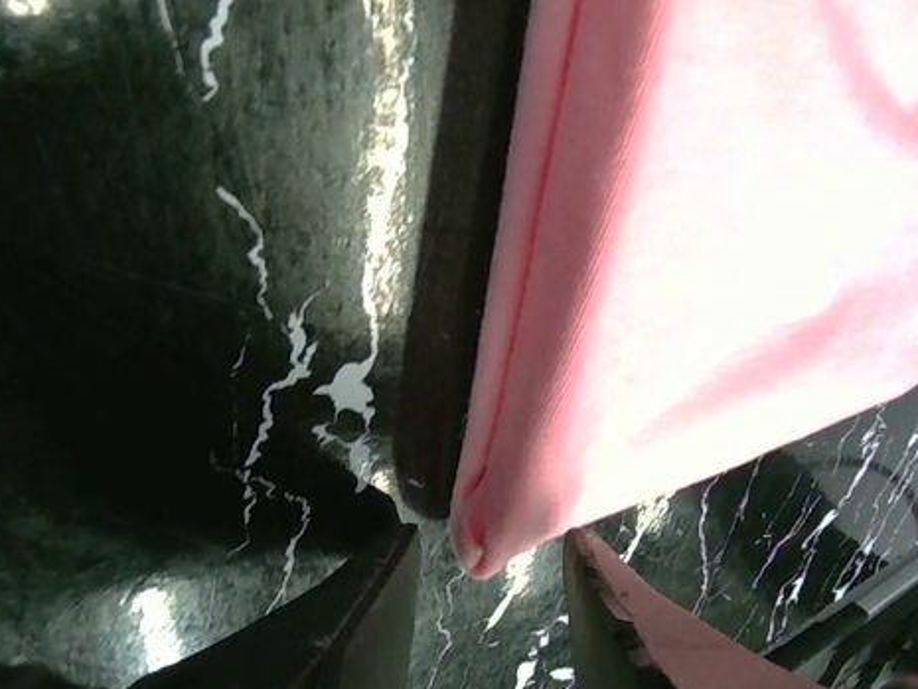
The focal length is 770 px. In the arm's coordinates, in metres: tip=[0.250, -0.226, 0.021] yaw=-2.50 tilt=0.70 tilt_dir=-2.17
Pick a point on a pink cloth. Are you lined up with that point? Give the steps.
Pink cloth: at (782, 176)
Going straight down, the gripper lands at: (480, 545)
Error right in the image ≈ 0.067 m
Error up in the image ≈ 0.060 m
Image right, in the arm's axes = (cos(yaw), sin(yaw)) = (cos(-2.50), sin(-2.50)) = (-0.801, -0.598)
Image up, in the arm's axes = (-sin(yaw), cos(yaw)) = (0.598, -0.801)
Move = error right × image right + error up × image up = 0.067 × (-0.801, -0.598) + 0.060 × (0.598, -0.801) = (-0.018, -0.088) m
Goal = tip + move = (0.250, -0.226) + (-0.018, -0.088) = (0.232, -0.314) m
Distance to move = √((-0.018)² + (-0.088)²) = 0.090 m
Lined up (within 0.02 m)? 0.090 ≥ 0.02, so no
